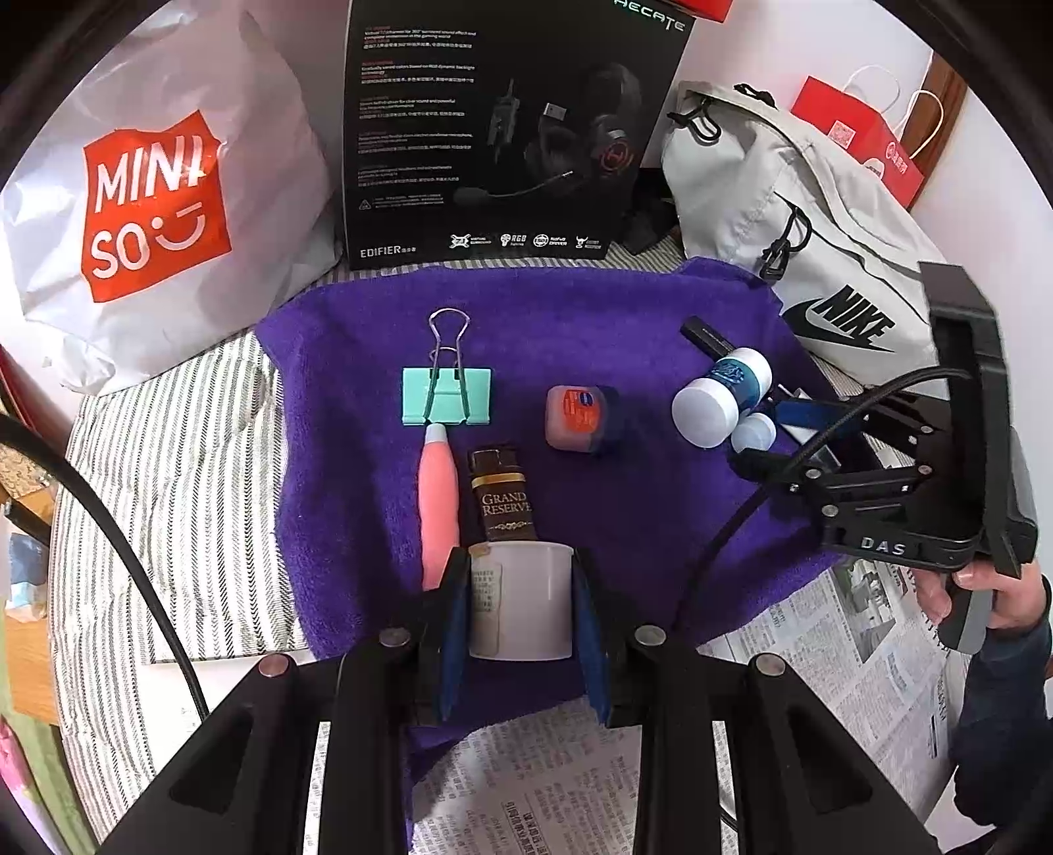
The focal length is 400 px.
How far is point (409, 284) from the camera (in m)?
0.20
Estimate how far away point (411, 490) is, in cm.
17.0
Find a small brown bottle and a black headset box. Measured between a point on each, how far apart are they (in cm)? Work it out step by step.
Small brown bottle: at (499, 482), depth ≈ 16.8 cm
Black headset box: at (499, 129), depth ≈ 18.8 cm
Offset in the image plane ≈ 21.3 cm
Depth offset = 18.8 - 16.8 = 2.0 cm
Straight-line distance = √(offset in the image plane² + depth offset²) = √(21.3² + 2.0²) = 21.4 cm
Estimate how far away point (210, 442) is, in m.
0.17
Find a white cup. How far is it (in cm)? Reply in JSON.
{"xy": [520, 580], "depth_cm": 10.0}
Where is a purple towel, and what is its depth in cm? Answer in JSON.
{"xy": [645, 509], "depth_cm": 18.5}
